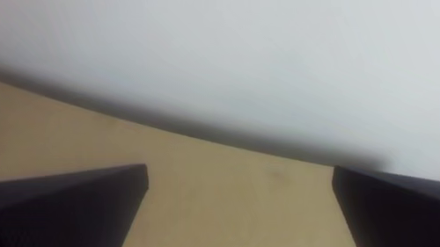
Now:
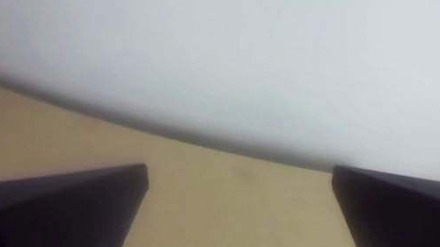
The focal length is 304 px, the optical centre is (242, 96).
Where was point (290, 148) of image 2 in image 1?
[319, 144]
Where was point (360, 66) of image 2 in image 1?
[396, 58]
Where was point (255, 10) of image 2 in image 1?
out of view
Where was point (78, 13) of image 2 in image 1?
[88, 3]
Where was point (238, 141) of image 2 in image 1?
[264, 138]
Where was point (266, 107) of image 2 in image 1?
[294, 102]
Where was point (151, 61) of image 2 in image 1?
[169, 52]
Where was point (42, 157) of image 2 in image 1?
[52, 161]
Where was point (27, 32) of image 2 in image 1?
[35, 25]
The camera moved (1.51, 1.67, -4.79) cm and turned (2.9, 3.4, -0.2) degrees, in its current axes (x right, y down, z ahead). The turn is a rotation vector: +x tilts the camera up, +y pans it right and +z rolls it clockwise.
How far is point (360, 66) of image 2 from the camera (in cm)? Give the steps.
In image 1: (396, 58)
Lens distortion: too large to triangulate
Estimated depth ≈ 52.8 cm
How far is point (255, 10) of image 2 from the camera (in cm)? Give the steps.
In image 1: out of view, so can't triangulate
Estimated depth ≈ 49.8 cm
